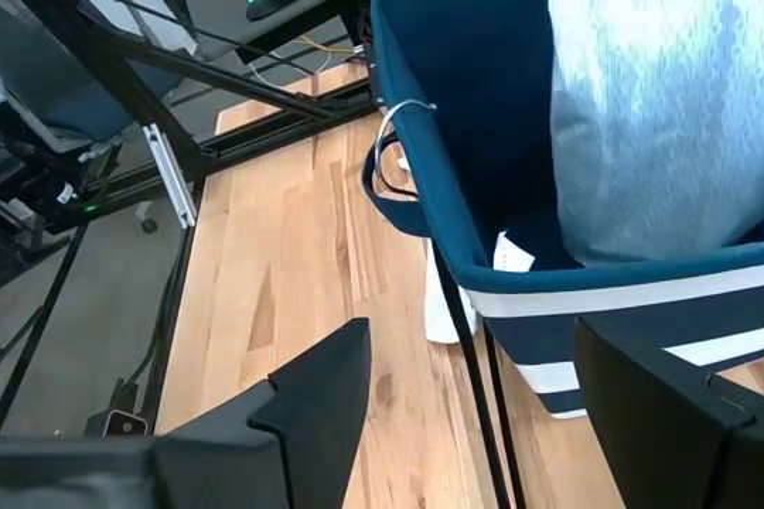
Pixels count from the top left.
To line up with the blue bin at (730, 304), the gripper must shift right.
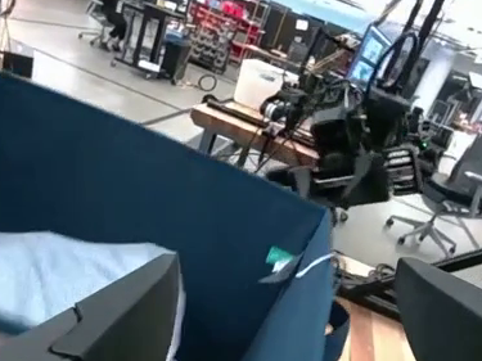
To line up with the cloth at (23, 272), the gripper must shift left.
